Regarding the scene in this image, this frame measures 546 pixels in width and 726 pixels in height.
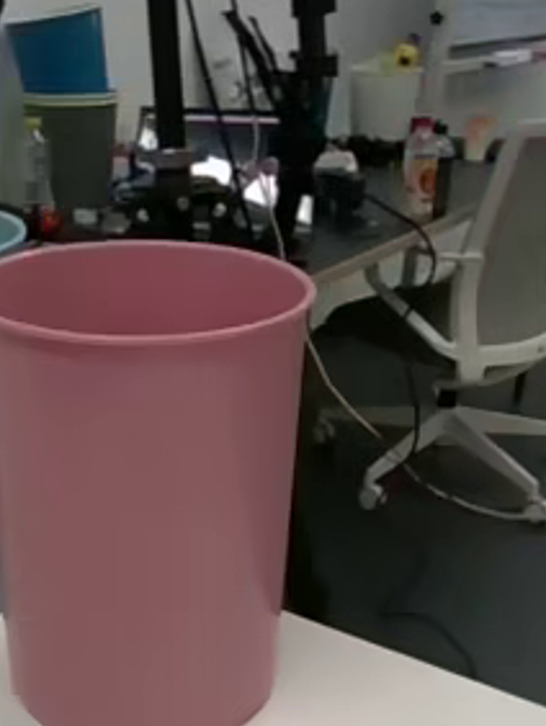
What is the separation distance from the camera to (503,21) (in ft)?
12.546

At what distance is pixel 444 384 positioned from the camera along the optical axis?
9.021ft

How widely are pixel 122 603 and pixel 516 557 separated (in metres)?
2.081

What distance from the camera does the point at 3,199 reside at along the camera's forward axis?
2150 millimetres

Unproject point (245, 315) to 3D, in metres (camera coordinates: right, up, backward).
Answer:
(-0.015, 0.023, -0.538)

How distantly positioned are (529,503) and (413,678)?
205.9 cm

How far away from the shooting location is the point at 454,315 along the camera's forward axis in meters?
2.411

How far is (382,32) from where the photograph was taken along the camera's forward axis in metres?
3.666

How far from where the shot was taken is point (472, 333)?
2415 mm

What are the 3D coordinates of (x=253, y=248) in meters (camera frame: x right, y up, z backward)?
(-0.023, 0.120, -1.143)

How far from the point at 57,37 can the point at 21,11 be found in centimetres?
19.4

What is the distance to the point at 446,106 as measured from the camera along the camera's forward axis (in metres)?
3.947

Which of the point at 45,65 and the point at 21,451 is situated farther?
the point at 45,65

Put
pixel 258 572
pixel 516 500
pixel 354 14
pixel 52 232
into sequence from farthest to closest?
pixel 354 14, pixel 516 500, pixel 52 232, pixel 258 572

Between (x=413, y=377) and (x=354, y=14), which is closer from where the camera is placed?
(x=413, y=377)

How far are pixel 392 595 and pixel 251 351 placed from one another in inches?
74.30

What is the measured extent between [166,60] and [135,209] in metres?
0.149

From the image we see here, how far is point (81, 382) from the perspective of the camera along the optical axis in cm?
41.4

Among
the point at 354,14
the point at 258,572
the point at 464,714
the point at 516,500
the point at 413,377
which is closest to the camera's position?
the point at 258,572

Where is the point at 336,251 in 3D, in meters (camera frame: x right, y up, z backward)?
(0.115, 0.203, -1.997)

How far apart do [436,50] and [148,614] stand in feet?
10.174

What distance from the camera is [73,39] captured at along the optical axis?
6.779 feet

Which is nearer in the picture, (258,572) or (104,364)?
(104,364)
